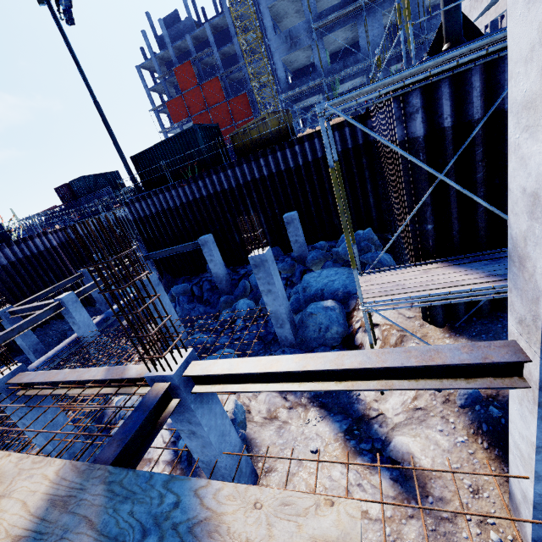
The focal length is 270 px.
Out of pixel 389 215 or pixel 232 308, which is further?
pixel 232 308

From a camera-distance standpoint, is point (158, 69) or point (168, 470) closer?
point (168, 470)

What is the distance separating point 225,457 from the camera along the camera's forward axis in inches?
195

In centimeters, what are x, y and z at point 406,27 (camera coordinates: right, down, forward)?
(1004, -1810, 2014)

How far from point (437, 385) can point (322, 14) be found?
31.0 meters

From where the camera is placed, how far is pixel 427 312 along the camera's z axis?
7520 mm

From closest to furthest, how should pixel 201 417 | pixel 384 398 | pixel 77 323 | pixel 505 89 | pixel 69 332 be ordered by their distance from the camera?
pixel 201 417 < pixel 505 89 < pixel 384 398 < pixel 77 323 < pixel 69 332

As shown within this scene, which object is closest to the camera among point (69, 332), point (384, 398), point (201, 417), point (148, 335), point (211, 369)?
point (148, 335)

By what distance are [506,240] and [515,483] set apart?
15.4 ft

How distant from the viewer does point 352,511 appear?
2031 millimetres

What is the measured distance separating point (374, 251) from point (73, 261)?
91.8 ft

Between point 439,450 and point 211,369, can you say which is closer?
point 211,369

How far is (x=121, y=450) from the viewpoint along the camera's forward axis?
333 cm

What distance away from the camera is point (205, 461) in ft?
16.5

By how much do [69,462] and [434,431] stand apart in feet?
20.6

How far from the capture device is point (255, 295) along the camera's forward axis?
43.8 ft

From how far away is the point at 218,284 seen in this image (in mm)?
15773

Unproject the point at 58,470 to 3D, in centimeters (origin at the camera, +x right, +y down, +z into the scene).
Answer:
(-258, 242, 329)

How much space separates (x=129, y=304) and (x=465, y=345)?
15.1 feet

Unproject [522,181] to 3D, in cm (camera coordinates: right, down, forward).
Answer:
(214, -76, 231)

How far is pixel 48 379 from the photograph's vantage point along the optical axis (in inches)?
221

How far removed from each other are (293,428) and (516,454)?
4.70 metres

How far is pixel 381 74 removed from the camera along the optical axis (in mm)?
8711
